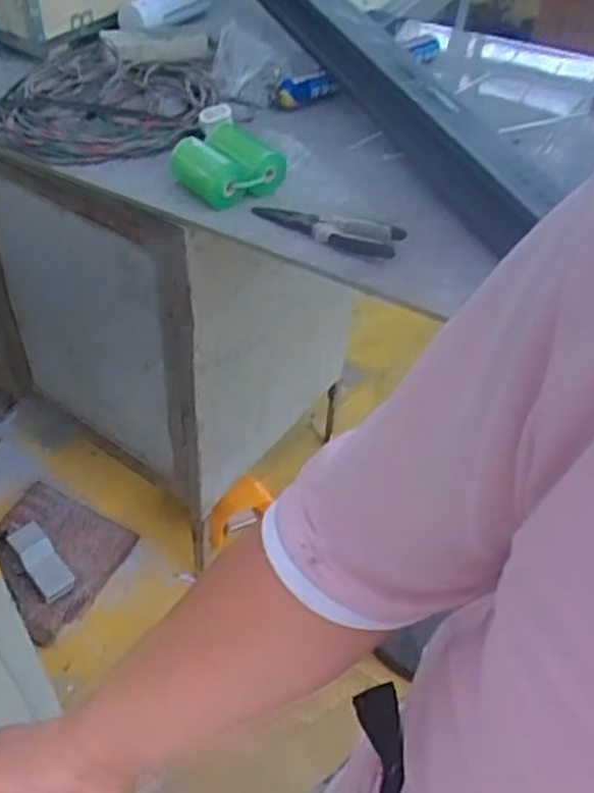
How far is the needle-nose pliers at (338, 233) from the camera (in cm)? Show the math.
Edges: (251, 212), (405, 237)
Real span across the line of sight ≈ 19.3 cm
Span in the image = √((405 − 251)² + (237 − 212)²) = 156 px
Focal length ≈ 750 px
Depth = focal length × real span ÷ span in the image = 750 × 19.3 ÷ 156 = 92.8 cm
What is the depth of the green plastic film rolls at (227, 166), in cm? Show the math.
Edges: (179, 184), (274, 148)
Real span across the line of sight ≈ 13.7 cm
Span in the image = √((274 − 179)² + (184 − 148)²) = 102 px
Depth = focal length × real span ÷ span in the image = 750 × 13.7 ÷ 102 = 100.7 cm
